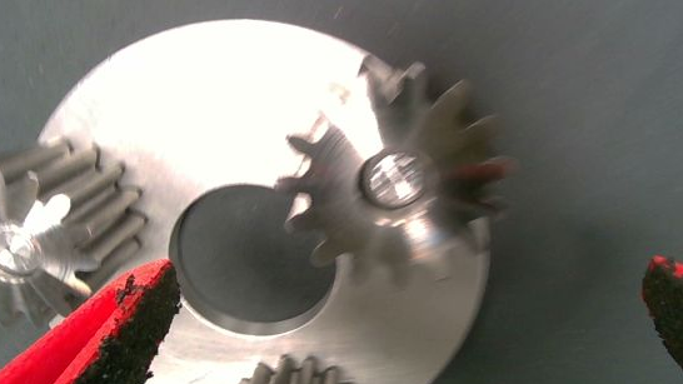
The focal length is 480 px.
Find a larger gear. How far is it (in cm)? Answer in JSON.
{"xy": [397, 178], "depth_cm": 10.2}
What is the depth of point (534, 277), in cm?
15.0
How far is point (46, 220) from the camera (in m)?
0.107
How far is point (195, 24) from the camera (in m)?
0.118
